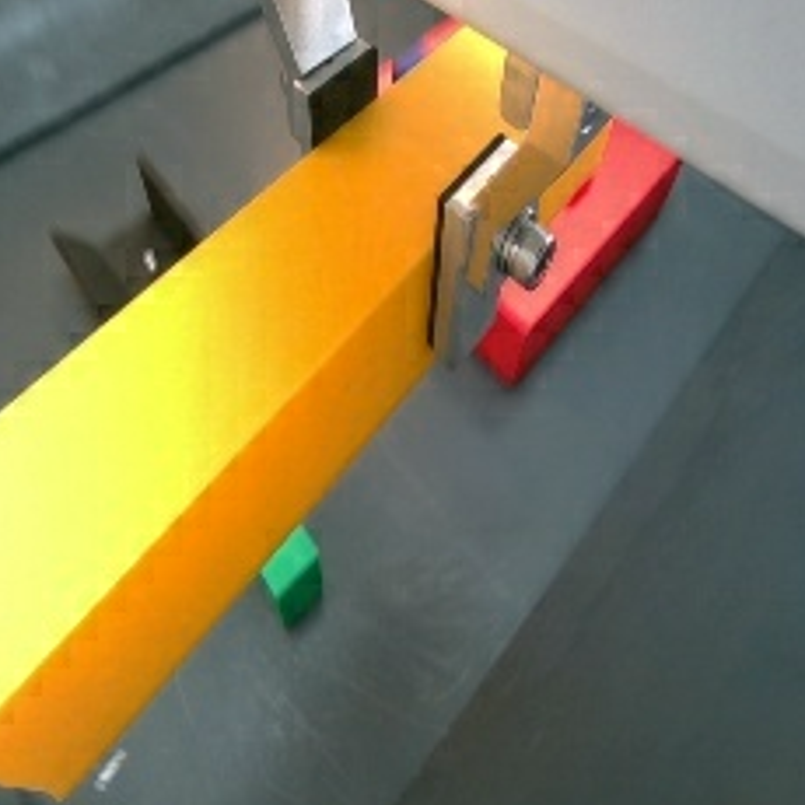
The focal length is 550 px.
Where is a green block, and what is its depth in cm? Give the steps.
Position in the image: (292, 575)
Opposite edges: (267, 589), (320, 563)
Apparent span = sqrt((320 - 267)^2 + (589 - 563)^2) = 59 px
Real span: about 3.1 cm
Depth = focal length * real span / apparent span = 550 * 3.1 / 59 = 28.9 cm
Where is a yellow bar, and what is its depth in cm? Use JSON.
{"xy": [96, 530], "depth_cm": 9.8}
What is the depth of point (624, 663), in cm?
26.6
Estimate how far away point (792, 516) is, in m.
0.272
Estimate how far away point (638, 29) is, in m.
0.060
